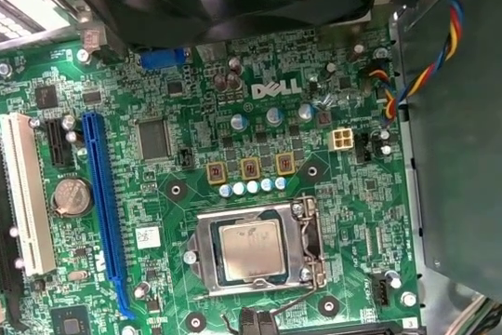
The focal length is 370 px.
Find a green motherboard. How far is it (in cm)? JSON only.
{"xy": [201, 142], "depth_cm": 20.2}
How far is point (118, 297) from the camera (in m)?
0.194
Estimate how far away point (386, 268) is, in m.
0.202
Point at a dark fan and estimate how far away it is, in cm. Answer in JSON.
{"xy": [151, 12], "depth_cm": 13.0}
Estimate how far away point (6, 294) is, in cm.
19.6
